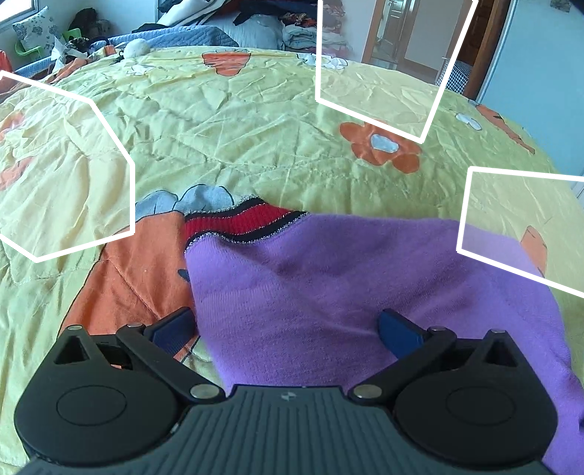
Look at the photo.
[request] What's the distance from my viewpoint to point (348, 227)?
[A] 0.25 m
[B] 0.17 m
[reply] B
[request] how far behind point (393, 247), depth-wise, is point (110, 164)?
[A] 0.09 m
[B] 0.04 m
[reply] B
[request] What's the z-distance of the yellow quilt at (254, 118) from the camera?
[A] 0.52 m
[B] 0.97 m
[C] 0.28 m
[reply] C
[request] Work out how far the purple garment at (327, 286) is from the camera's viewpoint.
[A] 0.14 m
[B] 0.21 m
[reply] A
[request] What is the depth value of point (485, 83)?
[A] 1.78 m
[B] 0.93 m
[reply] B
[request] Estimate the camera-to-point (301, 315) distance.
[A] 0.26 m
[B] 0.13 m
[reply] B
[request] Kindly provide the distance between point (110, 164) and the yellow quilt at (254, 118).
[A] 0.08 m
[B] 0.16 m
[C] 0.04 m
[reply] B
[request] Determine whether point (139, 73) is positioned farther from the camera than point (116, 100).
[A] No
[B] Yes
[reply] B
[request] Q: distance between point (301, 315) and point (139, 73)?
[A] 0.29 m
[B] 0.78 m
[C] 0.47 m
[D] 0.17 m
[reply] C
